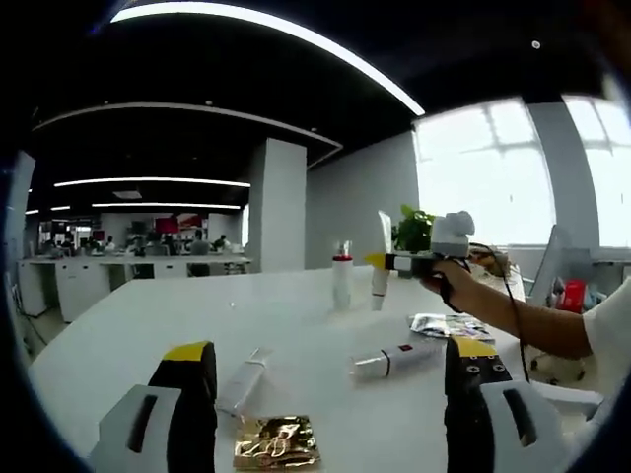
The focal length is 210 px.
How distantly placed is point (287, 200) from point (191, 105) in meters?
1.967

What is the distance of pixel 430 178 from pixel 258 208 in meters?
2.362

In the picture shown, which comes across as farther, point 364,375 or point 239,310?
point 239,310

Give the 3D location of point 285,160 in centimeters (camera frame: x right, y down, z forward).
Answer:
(-61.6, -134.9, 296.4)

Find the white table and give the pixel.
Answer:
(148, 335)

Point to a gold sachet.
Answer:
(276, 443)

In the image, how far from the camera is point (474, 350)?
73 millimetres

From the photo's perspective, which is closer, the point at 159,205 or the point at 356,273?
the point at 356,273

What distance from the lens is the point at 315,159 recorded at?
383.7cm

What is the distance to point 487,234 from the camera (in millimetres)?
1760

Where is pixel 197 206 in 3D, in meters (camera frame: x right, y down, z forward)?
(-3.291, -1.073, 4.576)

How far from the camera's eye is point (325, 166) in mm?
3921

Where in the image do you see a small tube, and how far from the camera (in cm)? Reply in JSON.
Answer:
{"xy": [241, 379], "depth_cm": 15.7}

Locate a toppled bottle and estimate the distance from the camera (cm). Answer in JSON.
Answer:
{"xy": [395, 358], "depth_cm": 20.6}

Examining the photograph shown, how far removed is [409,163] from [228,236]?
13.868ft

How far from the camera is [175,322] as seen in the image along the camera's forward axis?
325mm

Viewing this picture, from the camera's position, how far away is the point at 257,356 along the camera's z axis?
0.213 meters

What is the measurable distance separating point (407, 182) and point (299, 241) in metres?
1.762

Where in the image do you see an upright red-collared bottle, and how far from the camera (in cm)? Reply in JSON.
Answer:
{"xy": [341, 281], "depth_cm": 47.8}

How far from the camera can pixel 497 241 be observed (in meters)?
1.668

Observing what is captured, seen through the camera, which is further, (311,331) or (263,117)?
(263,117)

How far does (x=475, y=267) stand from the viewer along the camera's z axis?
2.579ft
